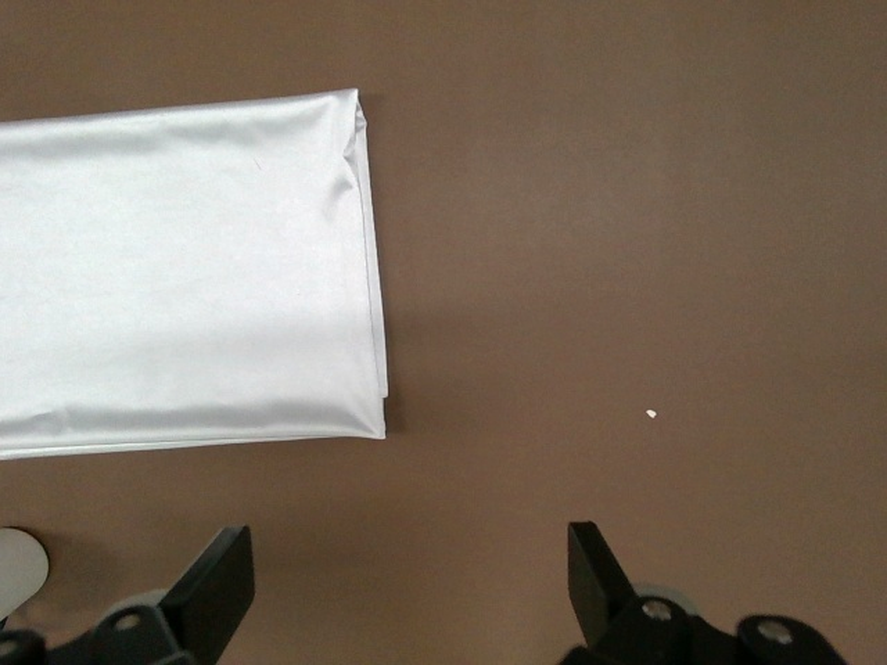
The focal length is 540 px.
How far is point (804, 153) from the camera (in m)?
0.52
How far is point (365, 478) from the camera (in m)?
0.58
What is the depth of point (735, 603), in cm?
58.4
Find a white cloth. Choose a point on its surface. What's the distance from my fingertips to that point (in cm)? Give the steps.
Where the fingertips would meet: pixel (411, 529), depth ≈ 16.4 cm
White cloth: pixel (191, 298), depth ≈ 55.6 cm
Forward = object depth - fingertip depth = 55.6 - 16.4 = 39.2 cm
Right of the fingertips ≈ -25.5 cm
Down from the fingertips ≈ -9.7 cm
Distance = √(forward² + right² + down²) = √(39.2² + (-25.5)² + (-9.7)²) = 47.8 cm
